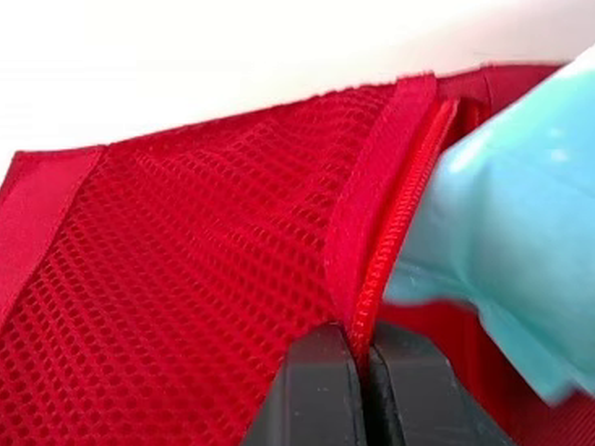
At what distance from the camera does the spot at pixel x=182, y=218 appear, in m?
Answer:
Looks like 0.152 meters.
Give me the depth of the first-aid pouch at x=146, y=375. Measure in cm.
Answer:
The first-aid pouch at x=146, y=375 sits about 12.4 centimeters away.
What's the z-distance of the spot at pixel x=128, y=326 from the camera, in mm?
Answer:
135 millimeters, roughly.
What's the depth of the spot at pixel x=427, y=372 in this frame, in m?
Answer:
The spot at pixel x=427, y=372 sits about 0.073 meters away.
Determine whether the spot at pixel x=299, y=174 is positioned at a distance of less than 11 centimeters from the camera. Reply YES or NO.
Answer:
NO
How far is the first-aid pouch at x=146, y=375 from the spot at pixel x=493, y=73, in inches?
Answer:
Just about 4.4 inches.
